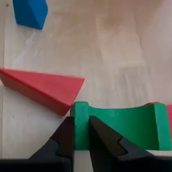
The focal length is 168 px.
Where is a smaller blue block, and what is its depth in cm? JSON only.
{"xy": [30, 12], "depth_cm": 14.9}
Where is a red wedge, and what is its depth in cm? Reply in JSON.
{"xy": [42, 89], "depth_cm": 11.8}
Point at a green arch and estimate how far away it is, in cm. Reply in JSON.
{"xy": [124, 126], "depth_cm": 11.7}
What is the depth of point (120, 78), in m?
0.162
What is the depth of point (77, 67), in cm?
15.9
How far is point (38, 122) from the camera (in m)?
0.138
